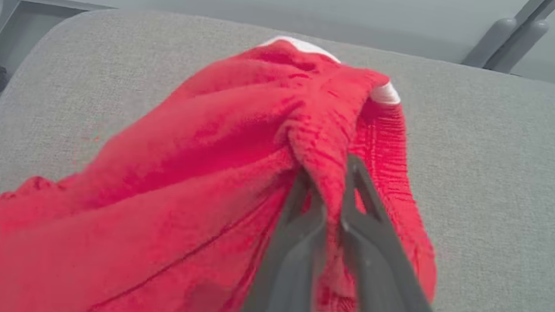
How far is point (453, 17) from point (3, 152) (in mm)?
650

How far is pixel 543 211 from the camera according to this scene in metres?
0.340

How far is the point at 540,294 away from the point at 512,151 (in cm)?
14.1

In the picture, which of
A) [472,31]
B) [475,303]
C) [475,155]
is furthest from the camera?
[472,31]

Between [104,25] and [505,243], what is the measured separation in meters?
0.430

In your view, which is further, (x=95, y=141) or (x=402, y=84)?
(x=402, y=84)

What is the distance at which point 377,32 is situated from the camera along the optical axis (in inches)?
26.92

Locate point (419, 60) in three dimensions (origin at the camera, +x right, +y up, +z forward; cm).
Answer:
(16.4, 11.1, 41.1)

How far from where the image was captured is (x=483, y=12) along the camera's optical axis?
23.44 inches

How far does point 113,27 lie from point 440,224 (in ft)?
1.173

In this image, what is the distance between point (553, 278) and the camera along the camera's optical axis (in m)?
0.314

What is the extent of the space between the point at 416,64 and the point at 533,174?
17.1 centimetres

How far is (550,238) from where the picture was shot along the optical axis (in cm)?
32.9

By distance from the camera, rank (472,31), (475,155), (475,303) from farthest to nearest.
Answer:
1. (472,31)
2. (475,155)
3. (475,303)

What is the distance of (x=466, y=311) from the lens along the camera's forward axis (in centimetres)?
29.6

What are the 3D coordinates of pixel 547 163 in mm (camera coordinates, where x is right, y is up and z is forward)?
(288, -12, 365)

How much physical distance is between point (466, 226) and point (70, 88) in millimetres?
364

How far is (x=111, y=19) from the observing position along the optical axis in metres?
0.383

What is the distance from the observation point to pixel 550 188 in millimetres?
353

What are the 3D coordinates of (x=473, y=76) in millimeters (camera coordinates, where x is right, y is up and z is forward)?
(232, 93, 412)

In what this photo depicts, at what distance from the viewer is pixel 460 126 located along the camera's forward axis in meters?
0.371

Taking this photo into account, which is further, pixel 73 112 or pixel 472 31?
pixel 472 31

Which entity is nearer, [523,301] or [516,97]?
[523,301]
